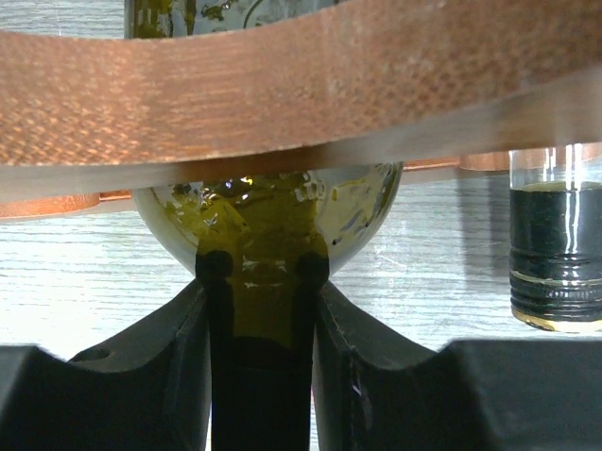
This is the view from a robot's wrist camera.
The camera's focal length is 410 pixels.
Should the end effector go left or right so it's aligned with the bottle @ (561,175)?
right
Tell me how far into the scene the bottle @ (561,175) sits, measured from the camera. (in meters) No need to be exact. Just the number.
0.13
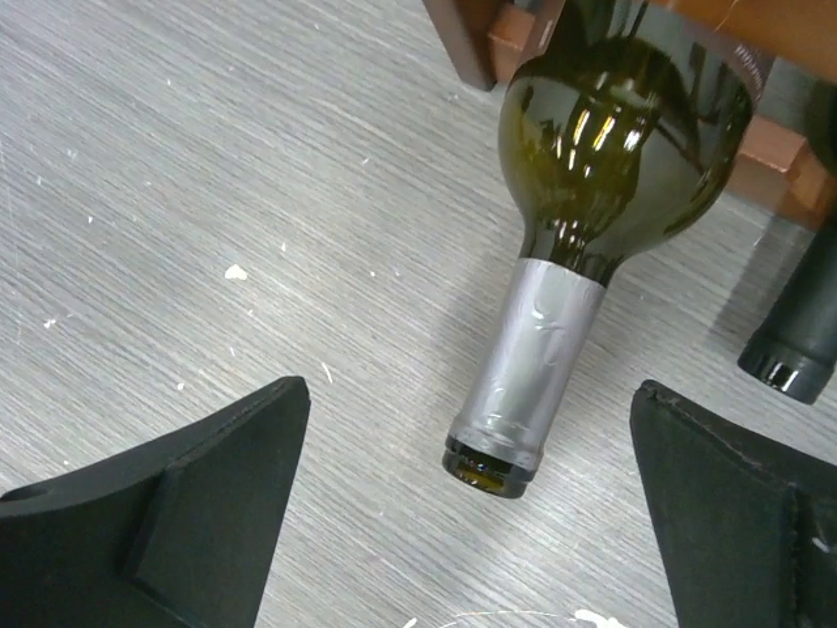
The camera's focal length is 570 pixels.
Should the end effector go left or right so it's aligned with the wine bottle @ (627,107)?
right
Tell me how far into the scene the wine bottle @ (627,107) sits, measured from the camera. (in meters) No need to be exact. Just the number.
0.15
